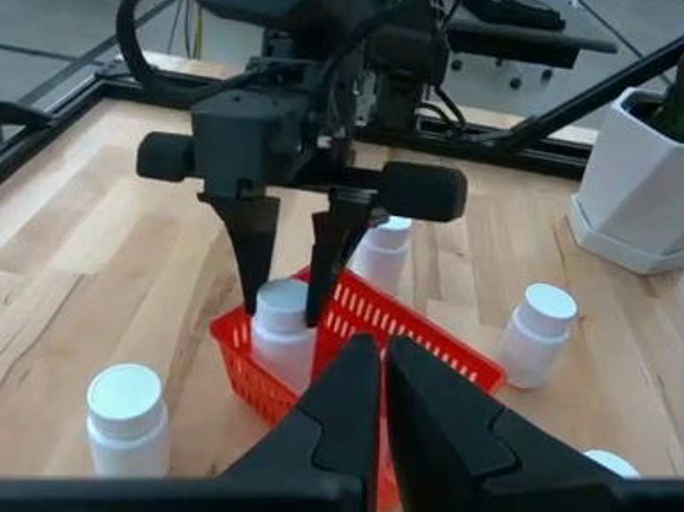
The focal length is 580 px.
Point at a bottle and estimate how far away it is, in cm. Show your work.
Position in the image: (126, 420)
Opposite edges: (87, 419), (167, 419)
Span in the image = 167 - 87 = 80 px
Physical span ≈ 3.8 cm
Depth = focal length · physical span / span in the image = 580 · 3.8 / 80 = 27.6 cm
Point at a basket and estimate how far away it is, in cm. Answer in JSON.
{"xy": [364, 312], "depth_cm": 40.4}
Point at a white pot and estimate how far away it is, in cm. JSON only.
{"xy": [658, 181], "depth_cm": 50.0}
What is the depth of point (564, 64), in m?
1.053
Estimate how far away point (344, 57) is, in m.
0.295
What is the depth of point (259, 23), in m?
0.234
